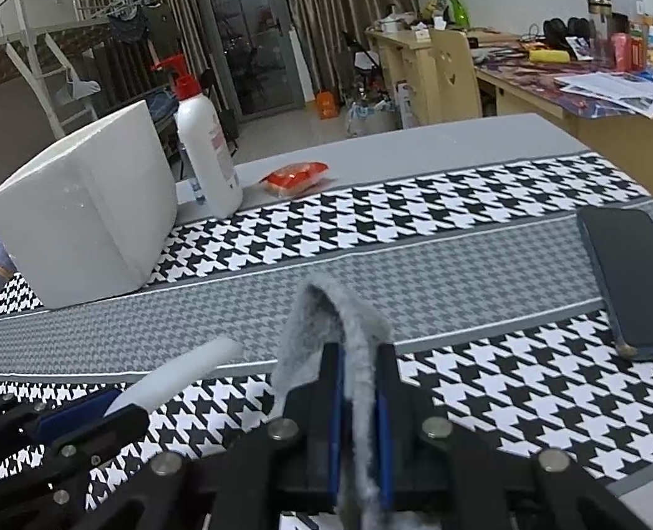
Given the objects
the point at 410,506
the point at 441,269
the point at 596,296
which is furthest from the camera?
the point at 441,269

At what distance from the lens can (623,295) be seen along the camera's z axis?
0.198 meters

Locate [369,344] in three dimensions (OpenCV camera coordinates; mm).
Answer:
(12, 22, 105)

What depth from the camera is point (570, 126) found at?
54.0cm

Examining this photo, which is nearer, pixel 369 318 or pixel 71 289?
pixel 369 318

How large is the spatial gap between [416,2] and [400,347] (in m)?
3.818

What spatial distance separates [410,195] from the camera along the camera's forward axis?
388 millimetres

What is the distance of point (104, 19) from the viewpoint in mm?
2073

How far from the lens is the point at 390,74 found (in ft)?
8.117

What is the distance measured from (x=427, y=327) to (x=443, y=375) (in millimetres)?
40

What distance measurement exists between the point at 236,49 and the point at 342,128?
162.8cm

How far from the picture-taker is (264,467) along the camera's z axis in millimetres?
67

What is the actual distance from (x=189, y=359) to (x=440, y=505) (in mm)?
157

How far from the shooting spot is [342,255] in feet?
1.086

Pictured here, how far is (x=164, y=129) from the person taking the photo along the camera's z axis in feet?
10.432

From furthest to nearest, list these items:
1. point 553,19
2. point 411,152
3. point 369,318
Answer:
point 553,19
point 411,152
point 369,318

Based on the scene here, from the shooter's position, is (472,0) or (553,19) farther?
(472,0)

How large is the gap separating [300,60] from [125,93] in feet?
6.325

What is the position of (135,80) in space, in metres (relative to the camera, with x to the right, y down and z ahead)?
(-2.068, -1.922, 3.361)

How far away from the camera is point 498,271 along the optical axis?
0.270m

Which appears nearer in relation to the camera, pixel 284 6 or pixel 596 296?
pixel 596 296

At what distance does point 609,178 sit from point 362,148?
331 mm

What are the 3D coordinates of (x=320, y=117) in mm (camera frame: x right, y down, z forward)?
(-67, -1361, 3364)
